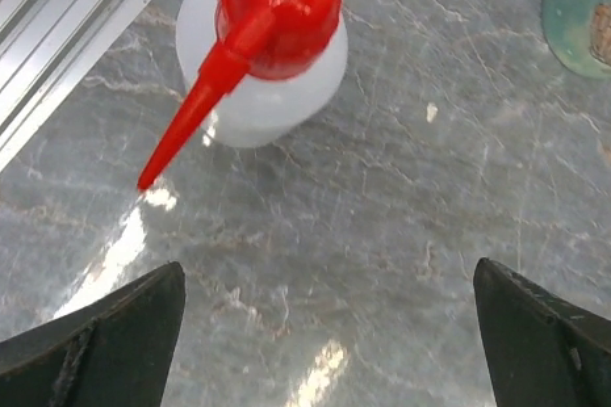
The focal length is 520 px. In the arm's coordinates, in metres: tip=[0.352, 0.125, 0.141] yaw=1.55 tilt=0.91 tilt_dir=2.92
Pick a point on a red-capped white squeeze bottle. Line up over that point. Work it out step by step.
Red-capped white squeeze bottle: pixel (262, 36)
Spot straight below the gripper: (272, 249)
Offset right in the image ≈ -0.020 m
Offset up in the image ≈ 0.062 m
Image right, in the arm's axes = (cos(yaw), sin(yaw)) = (cos(1.55), sin(1.55)) = (0.021, 1.000)
Image up, in the arm's axes = (-sin(yaw), cos(yaw)) = (-1.000, 0.021)
Move = offset right * image right + offset up * image up = -0.020 * (0.021, 1.000) + 0.062 * (-1.000, 0.021) = (-0.062, -0.019) m
Target = tip + move = (0.352, 0.125) + (-0.062, -0.019) = (0.290, 0.106) m
Distance to move = sqrt((-0.062)^2 + (-0.019)^2) = 0.065 m
Lined up before the move (within 0.02 m)? 0.065 >= 0.02, so no
